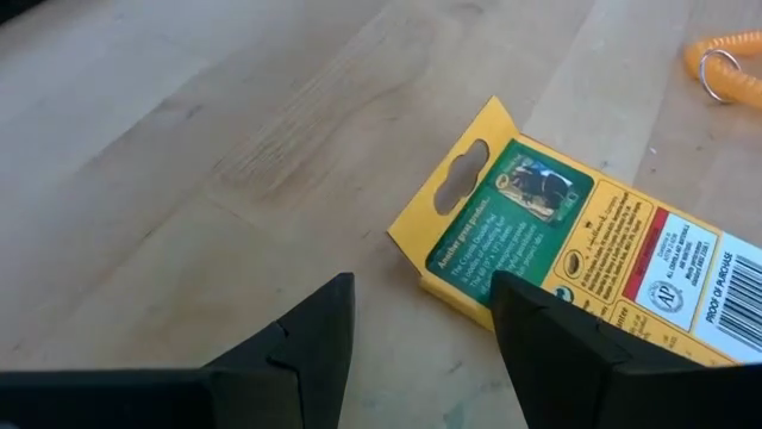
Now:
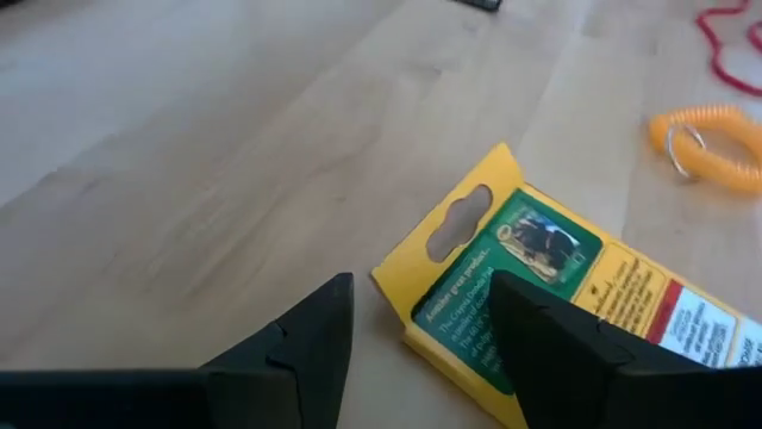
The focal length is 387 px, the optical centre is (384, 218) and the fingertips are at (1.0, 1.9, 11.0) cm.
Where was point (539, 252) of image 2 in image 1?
[535, 195]
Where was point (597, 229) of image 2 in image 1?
[588, 169]
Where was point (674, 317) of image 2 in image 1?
[661, 240]
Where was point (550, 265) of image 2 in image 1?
[547, 206]
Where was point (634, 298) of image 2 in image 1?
[624, 227]
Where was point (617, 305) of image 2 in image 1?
[609, 235]
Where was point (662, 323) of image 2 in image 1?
[650, 246]
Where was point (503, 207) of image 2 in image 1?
[499, 158]
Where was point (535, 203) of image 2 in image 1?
[529, 151]
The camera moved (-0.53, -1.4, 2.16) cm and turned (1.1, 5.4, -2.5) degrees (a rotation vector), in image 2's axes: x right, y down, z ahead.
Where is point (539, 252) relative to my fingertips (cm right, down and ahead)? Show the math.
In image 1: (535, 195)
Lens distortion: small
With the camera's turn undone = (535, 195) rotated by (-1.1, -5.4, 2.5) degrees = (495, 209)
Disparity in x = 495 - 539 = -44 px
Pixels from centre = 495 - 384 = 111 px
Depth = (focal length * move right - pixels from centre * move ahead) / disparity = (387 * (-0.53) - 111 * 2.16) / (-44) = (-205.11 - 239.76) / (-44) = -444.87 / (-44) = 10.1 cm
Right of the camera = (x - centre x) * depth / focal length = (539 - 384) * 10.1 / 387 = 4.0 cm
Down from the camera = (y - centre y) * depth / focal length = (252 - 218) * 10.1 / 387 = 0.9 cm
Offset = (right, down, depth) - fingertips = (4.0, 0.9, 10.1) - (1.0, 1.9, 11.0) = (3.0, -1.0, -0.9) cm
Between the fingers? maybe
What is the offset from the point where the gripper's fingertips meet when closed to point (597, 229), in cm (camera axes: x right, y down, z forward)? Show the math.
In image 1: (588, 169)
Lens distortion: small
With the camera's turn undone = (588, 169) rotated by (-1.1, -5.4, 2.5) degrees = (545, 186)
Disparity in x = 545 - 597 = -52 px
Pixels from centre = 545 - 384 = 161 px
Depth = (focal length * move right - pixels from centre * move ahead) / disparity = (387 * (-0.53) - 161 * 2.16) / (-52) = (-205.11 - 347.76) / (-52) = -552.87 / (-52) = 10.6 cm
Right of the camera = (x - centre x) * depth / focal length = (597 - 384) * 10.6 / 387 = 5.8 cm
Down from the camera = (y - centre y) * depth / focal length = (229 - 218) * 10.6 / 387 = 0.3 cm
Offset = (right, down, depth) - fingertips = (5.8, 0.3, 10.6) - (1.0, 1.9, 11.0) = (4.8, -1.6, -0.4) cm
Between the fingers? maybe
